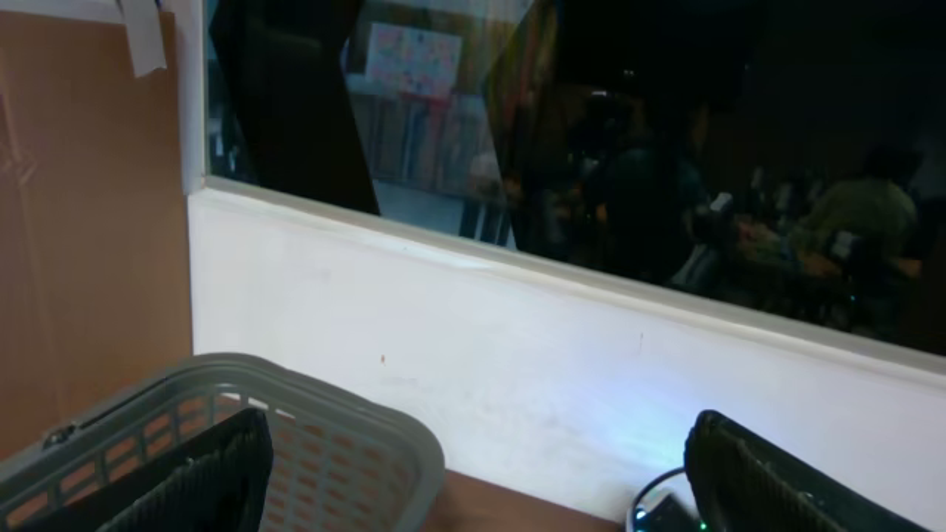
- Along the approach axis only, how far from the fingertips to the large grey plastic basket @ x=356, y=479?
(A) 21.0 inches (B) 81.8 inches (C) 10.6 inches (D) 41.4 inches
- C
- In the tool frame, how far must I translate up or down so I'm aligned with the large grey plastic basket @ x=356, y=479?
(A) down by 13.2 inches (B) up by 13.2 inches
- A
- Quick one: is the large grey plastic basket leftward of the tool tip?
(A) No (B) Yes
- B
